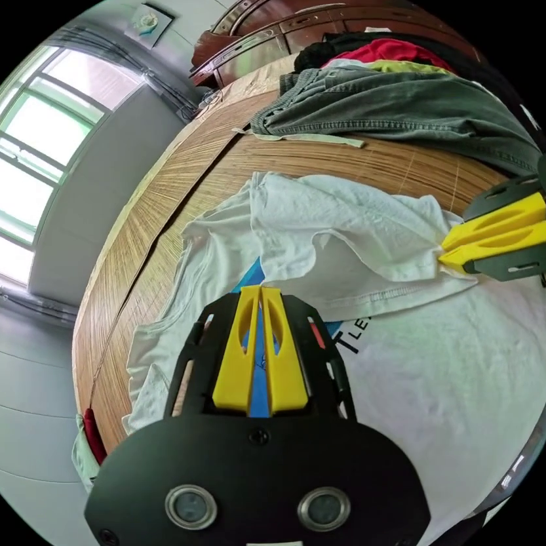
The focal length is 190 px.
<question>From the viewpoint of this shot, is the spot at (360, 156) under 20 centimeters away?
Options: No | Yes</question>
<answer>No</answer>
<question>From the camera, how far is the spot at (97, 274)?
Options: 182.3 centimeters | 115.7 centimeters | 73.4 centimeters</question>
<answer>115.7 centimeters</answer>
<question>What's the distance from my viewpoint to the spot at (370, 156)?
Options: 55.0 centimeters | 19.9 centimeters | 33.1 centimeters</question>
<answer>33.1 centimeters</answer>
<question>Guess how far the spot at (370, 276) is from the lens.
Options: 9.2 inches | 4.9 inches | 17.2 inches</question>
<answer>9.2 inches</answer>
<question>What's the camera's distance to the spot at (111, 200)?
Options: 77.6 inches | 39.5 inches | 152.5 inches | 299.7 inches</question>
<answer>77.6 inches</answer>
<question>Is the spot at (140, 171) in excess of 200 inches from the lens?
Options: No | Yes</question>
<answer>No</answer>
